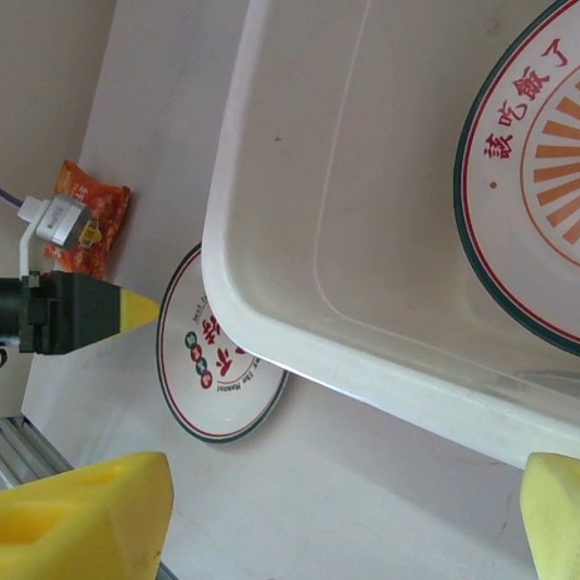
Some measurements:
(1) Is the white translucent rectangular plastic bin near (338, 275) inside 20 cm of the manipulator's finger tips?
(A) No
(B) Yes
Solution: (B)
(2) Horizontal alignment with the plate near (221, 392) requires moving which way, left or right?
(A) right
(B) left
Solution: (B)
(3) Suppose you drive the end effector forward by 50 cm. Would you still come up short of the plate near (221, 392)?
(A) Yes
(B) No
Solution: (B)
